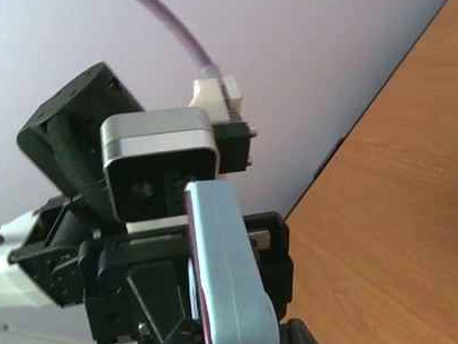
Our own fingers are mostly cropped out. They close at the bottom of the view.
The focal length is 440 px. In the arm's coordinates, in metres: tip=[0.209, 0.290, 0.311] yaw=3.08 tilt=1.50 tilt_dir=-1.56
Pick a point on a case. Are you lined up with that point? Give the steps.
Case: pixel (233, 290)
Where the gripper would land if lowered straight down: below the image
Offset right in the image: about 0.012 m
Offset up in the image: about -0.004 m
Image right, in the arm's axes = (cos(yaw), sin(yaw)) = (cos(3.08), sin(3.08)) = (-0.998, 0.062)
Image up, in the arm's axes = (-sin(yaw), cos(yaw)) = (-0.062, -0.998)
Move = offset right * image right + offset up * image up = 0.012 * (-0.998, 0.062) + (-0.004) * (-0.062, -0.998) = (-0.012, 0.005) m
Goal = tip + move = (0.209, 0.290) + (-0.012, 0.005) = (0.197, 0.295) m
Length of the move = sqrt((-0.012)^2 + 0.005^2) = 0.013 m
Lined up (within 0.02 m)? 0.013 < 0.02, so yes
